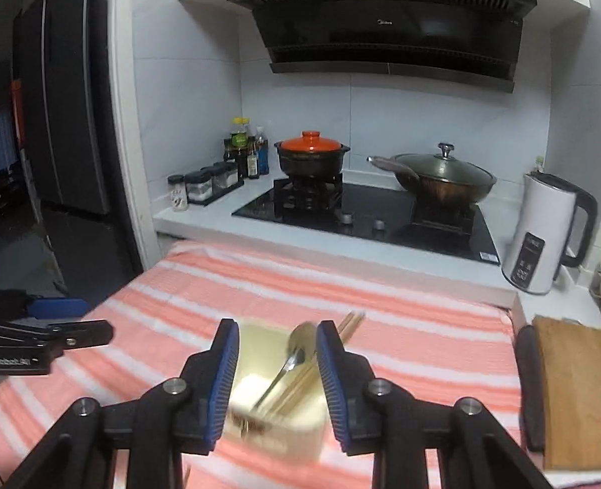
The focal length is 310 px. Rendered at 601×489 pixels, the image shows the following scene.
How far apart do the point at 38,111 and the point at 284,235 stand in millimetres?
1298

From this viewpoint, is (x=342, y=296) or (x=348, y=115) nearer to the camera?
(x=342, y=296)

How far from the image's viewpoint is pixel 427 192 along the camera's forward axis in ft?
2.512

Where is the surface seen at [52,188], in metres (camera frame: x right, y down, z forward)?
(-1.148, -0.267, 1.085)

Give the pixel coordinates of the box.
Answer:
(281,405)

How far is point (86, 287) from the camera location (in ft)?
4.203

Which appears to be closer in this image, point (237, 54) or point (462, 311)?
point (462, 311)

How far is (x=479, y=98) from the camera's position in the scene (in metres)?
0.907

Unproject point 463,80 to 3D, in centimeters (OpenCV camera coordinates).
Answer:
(59.8, -58.1, 88.6)

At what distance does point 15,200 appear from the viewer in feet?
10.033

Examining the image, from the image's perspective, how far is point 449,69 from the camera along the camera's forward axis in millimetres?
833

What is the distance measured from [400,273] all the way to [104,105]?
929 mm

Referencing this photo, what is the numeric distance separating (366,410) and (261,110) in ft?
4.458

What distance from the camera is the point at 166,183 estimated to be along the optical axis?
0.958 metres

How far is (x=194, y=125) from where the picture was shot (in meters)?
1.025

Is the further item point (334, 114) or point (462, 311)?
point (334, 114)

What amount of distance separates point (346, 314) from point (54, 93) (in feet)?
4.262

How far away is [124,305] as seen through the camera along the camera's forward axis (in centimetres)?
57.7
